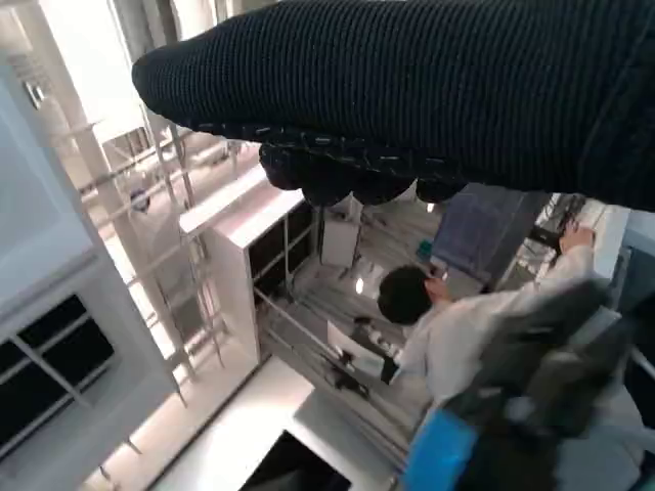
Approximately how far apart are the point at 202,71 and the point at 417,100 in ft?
0.131

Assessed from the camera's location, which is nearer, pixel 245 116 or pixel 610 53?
pixel 610 53

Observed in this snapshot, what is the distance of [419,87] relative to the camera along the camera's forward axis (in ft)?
0.197

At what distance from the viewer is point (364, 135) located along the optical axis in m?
0.067

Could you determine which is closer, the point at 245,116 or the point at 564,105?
the point at 564,105

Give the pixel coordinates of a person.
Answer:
(461,318)

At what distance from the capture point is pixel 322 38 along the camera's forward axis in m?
0.063

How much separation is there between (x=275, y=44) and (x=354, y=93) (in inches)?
0.64

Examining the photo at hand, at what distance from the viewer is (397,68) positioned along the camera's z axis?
6.0 cm

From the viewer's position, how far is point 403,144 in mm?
65

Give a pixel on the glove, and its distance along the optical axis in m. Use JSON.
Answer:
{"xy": [430, 92], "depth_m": 0.060}

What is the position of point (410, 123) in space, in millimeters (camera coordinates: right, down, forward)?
(13, -18, 63)

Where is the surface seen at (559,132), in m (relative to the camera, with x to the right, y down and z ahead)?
(0.031, -0.015, 0.054)

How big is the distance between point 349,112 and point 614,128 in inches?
1.41

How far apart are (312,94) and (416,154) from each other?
19 millimetres

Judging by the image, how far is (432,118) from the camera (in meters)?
0.061

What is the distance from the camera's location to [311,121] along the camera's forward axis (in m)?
0.070

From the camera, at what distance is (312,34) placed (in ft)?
0.211
